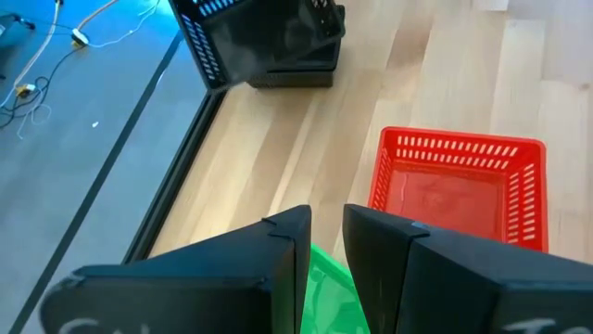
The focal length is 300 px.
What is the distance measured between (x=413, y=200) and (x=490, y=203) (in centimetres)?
7.9

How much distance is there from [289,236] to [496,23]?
49.3cm

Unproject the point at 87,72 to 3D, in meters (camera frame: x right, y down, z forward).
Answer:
(-1.491, -0.683, 2.091)

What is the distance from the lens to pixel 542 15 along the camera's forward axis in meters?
0.400

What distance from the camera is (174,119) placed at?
1702 mm

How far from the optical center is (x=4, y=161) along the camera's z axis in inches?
75.80

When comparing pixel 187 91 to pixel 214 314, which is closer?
pixel 214 314

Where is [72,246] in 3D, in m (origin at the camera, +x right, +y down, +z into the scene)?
(-1.164, 0.392, 1.526)

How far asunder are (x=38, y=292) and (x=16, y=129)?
1.229m

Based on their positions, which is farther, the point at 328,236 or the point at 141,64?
the point at 141,64

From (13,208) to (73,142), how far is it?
1.620 feet

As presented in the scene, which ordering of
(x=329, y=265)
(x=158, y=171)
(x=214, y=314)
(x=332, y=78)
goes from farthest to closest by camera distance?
(x=158, y=171) → (x=332, y=78) → (x=329, y=265) → (x=214, y=314)

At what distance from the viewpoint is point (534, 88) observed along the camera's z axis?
14.30 inches

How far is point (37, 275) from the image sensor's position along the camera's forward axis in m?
1.510

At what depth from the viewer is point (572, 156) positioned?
322mm

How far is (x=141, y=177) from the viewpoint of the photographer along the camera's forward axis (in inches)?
62.53

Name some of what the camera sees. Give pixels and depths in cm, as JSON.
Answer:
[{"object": "basket", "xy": [326, 284], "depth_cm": 32.4}]

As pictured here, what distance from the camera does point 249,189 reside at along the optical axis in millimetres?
408
